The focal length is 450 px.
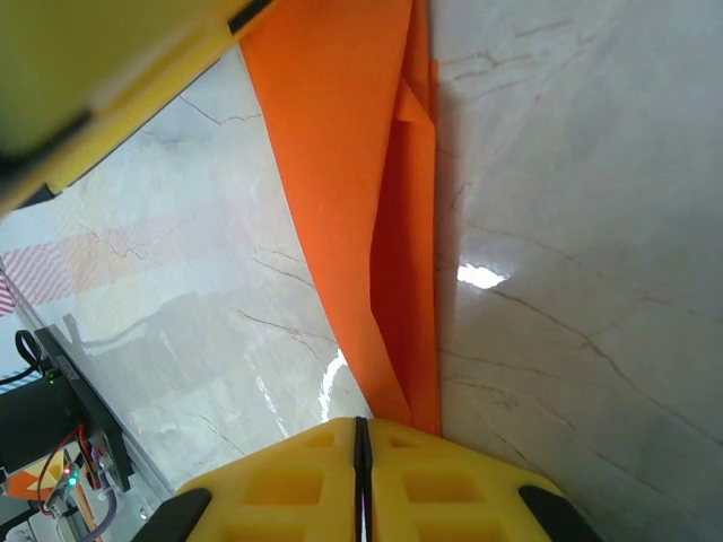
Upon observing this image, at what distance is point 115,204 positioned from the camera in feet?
0.55

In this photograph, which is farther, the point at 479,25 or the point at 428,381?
the point at 428,381

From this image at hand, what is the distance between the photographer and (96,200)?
0.18 m

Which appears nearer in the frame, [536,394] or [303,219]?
[536,394]

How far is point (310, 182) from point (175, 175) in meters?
0.06

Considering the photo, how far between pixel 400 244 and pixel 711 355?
4.1 centimetres

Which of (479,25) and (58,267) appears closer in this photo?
(479,25)

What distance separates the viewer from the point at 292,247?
9.5cm

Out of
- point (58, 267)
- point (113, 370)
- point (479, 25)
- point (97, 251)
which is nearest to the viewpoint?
point (479, 25)

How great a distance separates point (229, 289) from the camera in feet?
0.40

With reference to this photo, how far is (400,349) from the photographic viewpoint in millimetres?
77

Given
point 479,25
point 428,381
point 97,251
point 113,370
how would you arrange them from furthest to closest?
point 113,370 > point 97,251 > point 428,381 > point 479,25

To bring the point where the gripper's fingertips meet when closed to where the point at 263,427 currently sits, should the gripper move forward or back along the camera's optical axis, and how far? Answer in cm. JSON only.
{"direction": "forward", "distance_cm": 4.3}

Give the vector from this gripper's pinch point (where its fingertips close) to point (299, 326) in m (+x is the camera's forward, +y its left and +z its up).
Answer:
(0.010, 0.014, 0.023)

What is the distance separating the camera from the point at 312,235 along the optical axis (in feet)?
0.28

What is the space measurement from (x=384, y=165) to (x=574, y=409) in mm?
44

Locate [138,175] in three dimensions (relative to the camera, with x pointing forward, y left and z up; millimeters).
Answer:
(142, 70, 31)

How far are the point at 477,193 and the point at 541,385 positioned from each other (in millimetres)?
28

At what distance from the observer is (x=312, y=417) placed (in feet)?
0.37

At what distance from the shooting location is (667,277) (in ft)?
0.15

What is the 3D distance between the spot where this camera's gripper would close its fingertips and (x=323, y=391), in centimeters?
1.6

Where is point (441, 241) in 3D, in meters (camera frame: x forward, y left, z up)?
(0.067, -0.013, 0.005)

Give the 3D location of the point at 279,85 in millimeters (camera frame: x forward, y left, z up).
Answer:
(78, 13, 33)

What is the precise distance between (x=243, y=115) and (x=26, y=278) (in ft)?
1.44

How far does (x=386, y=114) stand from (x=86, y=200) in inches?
7.00

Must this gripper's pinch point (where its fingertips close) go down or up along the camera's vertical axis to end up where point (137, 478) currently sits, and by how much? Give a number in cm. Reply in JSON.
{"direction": "down", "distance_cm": 12.1}

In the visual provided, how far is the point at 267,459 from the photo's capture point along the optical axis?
0.07m
